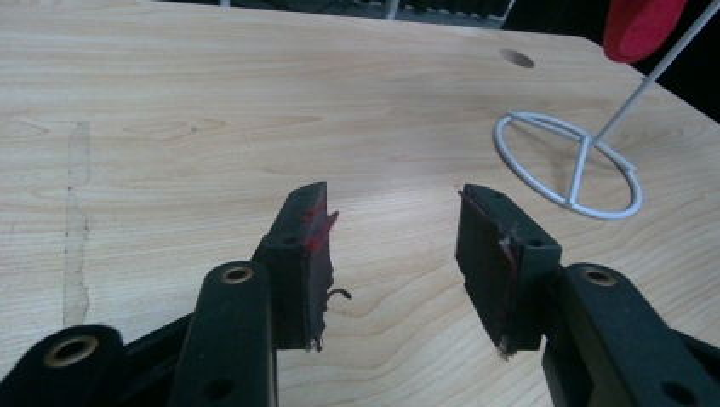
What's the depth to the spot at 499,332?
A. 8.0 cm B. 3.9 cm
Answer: A.
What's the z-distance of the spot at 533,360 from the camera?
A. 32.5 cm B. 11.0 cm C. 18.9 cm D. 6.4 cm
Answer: C.
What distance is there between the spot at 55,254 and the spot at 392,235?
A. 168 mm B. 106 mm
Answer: A.
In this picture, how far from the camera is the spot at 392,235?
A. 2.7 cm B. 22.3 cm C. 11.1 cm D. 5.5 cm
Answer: B.
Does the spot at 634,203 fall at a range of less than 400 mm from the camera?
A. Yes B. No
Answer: A.
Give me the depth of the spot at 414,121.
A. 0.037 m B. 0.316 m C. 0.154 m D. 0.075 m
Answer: B.
